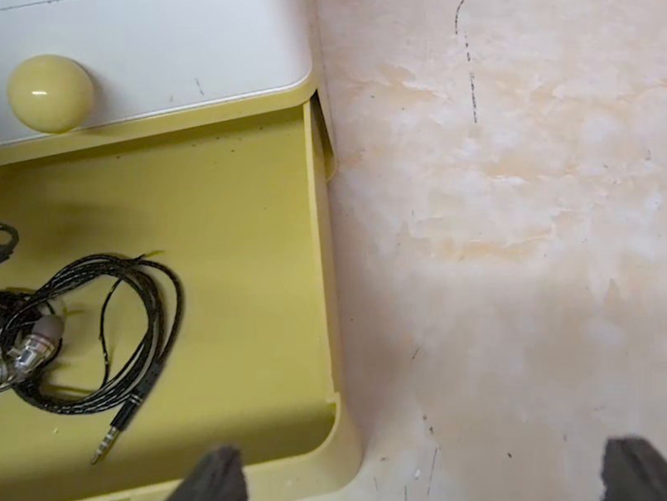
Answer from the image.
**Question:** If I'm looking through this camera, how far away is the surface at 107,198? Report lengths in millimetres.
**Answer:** 339 mm.

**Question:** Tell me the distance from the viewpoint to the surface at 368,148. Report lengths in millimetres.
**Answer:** 335 mm.

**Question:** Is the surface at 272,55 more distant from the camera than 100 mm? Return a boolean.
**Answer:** True

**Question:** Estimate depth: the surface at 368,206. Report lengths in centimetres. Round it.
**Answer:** 31 cm.

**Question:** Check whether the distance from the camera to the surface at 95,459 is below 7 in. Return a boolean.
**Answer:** False

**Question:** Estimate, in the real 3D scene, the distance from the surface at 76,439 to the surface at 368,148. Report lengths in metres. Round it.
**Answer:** 0.20 m.

